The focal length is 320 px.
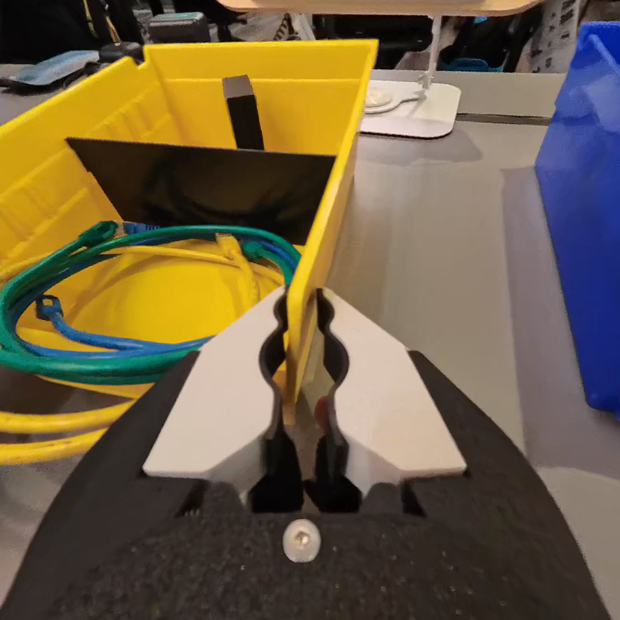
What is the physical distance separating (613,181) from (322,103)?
0.23 meters

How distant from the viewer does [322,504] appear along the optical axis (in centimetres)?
14.7

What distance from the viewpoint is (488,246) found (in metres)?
0.25

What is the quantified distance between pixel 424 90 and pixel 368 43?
0.22 m

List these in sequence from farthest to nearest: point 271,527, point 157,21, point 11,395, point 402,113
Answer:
point 157,21, point 402,113, point 11,395, point 271,527

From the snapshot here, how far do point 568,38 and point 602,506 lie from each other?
2.31 meters

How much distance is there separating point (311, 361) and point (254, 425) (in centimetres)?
12.7

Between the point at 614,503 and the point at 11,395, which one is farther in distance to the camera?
the point at 11,395

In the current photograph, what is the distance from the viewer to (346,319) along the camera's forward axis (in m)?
0.11

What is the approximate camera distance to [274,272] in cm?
23.2

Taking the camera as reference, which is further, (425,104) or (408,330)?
(425,104)

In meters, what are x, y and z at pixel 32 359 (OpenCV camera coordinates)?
(-0.110, 0.020, 0.125)

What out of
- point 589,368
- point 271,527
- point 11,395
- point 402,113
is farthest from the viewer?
point 402,113

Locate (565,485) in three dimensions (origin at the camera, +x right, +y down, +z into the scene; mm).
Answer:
(121, 83, 147)

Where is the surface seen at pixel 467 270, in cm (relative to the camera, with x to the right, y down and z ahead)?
(11.9, -2.9, 24.0)

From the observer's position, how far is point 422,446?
2.63 inches

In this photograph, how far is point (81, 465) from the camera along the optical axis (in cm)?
6.3

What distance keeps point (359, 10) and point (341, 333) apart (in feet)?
1.14

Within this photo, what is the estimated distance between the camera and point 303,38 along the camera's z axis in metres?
0.38

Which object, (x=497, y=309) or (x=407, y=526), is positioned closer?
(x=407, y=526)

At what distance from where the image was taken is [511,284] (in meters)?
0.23

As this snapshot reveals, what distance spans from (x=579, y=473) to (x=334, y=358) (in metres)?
0.14

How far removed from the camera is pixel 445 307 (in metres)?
0.22
